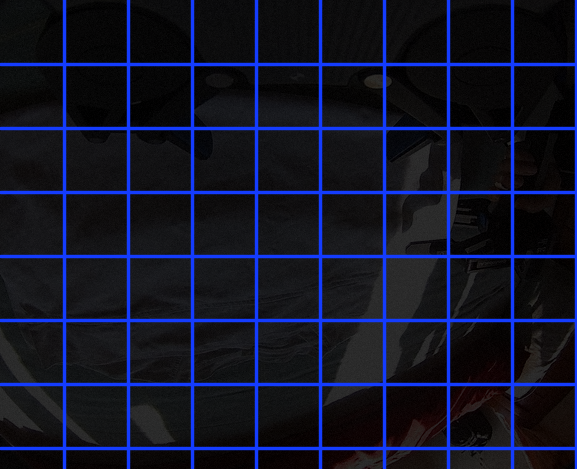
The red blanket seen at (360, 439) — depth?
approximately 17.7 inches

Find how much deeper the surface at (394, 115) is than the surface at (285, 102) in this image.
approximately 1.7 inches

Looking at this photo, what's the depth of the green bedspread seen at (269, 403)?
approximately 13.5 inches

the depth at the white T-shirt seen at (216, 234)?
approximately 7.5 inches

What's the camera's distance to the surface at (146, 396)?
approximately 9.5 inches

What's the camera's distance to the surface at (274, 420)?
approximately 14.8 inches

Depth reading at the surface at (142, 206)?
approximately 6.3 inches

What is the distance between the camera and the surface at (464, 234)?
approximately 14.4 inches

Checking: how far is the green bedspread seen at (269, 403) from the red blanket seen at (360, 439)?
approximately 12.0 inches

